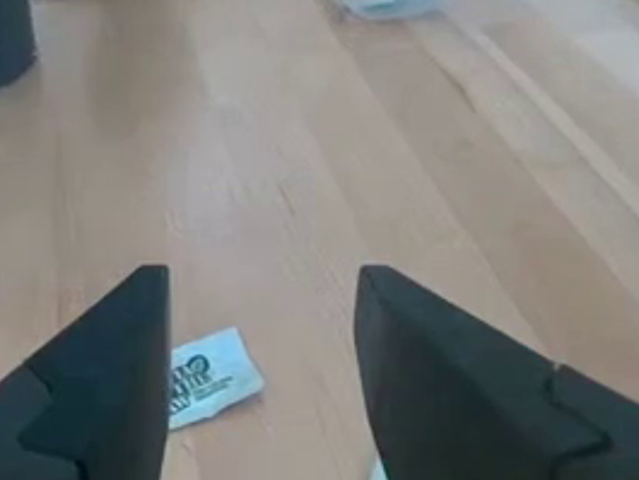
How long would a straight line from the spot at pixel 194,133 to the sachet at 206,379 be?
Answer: About 17.7 cm, straight-line.
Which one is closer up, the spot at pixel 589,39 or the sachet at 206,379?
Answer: The nearer one is the sachet at 206,379.
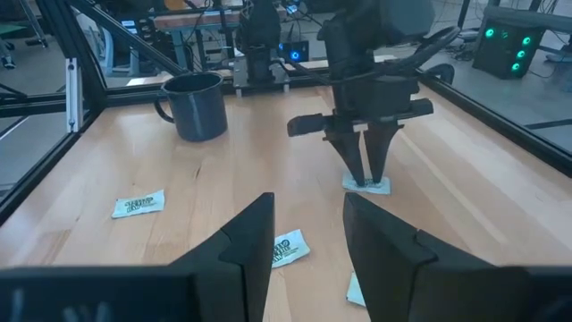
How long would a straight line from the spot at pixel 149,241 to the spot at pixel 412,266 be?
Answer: About 32.0 cm, straight-line.
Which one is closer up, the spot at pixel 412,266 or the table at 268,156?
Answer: The nearer one is the spot at pixel 412,266.
